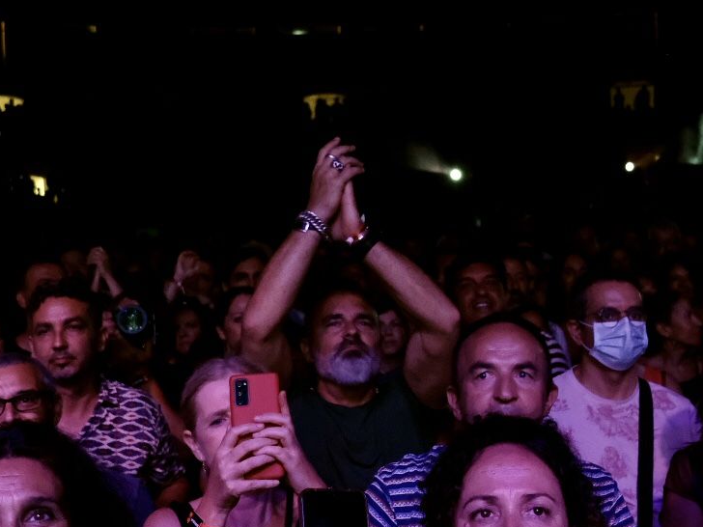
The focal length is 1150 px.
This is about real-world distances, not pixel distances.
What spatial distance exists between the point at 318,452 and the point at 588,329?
1.07 meters

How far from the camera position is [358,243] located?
4.04 metres

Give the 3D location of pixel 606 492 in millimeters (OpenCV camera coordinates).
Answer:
(630, 564, 2811)

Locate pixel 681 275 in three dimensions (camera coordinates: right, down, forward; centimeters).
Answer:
(213, 8, 733)

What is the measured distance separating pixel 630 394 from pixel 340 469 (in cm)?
110

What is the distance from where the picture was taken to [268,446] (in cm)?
275

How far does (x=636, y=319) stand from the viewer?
4.09 metres

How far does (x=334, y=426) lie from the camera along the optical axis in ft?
13.1

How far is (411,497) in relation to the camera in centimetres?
279

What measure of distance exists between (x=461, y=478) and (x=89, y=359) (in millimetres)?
2828

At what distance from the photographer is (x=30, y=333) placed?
5372mm

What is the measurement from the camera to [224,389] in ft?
11.4

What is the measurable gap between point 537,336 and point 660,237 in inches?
283

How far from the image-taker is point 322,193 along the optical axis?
4.03 m

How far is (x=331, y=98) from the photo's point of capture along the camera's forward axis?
1758 cm

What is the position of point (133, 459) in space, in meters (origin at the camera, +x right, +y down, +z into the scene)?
(-0.82, 0.75, 4.45)
